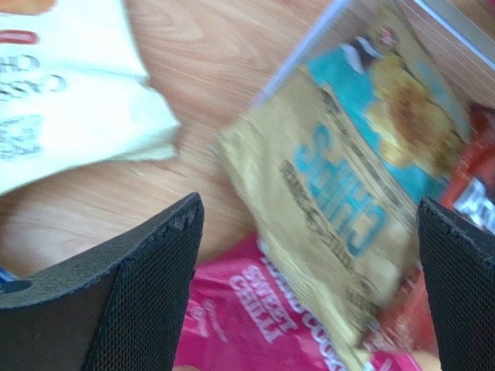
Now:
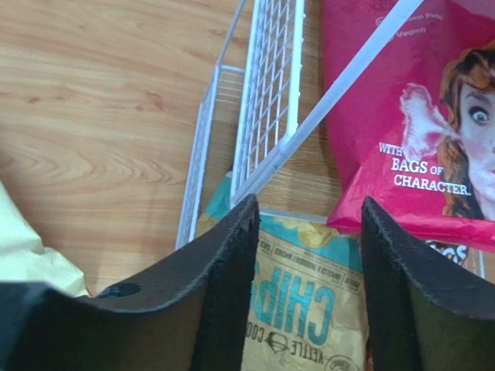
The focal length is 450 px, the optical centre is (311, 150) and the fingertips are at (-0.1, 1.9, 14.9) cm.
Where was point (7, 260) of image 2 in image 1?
[115, 82]
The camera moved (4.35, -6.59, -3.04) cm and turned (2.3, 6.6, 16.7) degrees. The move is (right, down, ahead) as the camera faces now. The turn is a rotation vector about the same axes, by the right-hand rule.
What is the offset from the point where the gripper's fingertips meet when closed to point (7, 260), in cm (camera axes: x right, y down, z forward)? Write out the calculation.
Same point in image 1: (115, 82)
Lens distortion: small
With the camera's turn undone = (115, 82) rotated by (-2.3, -6.6, -16.7) degrees = (41, 167)
Disparity in y = 167 - 260 = -93 px
Pixels from centre = 167 - 150 = 17 px
Depth = (focal length × move down - pixels from centre × move ahead) / disparity = (450 × (-6.59) - 17 × (-3.04)) / (-93) = (-2965.5 - (-51.68)) / (-93) = -2913.82 / (-93) = 31.3 cm
Right of the camera ≈ -21.4 cm
Down from the camera ≈ 7.8 cm
From the fingertips = (right, down, depth) - fingertips = (-21.4, 7.8, 31.3) - (-0.1, 1.9, 14.9) = (-21.3, 5.9, 16.4) cm
Is that point where the fingertips would close? no
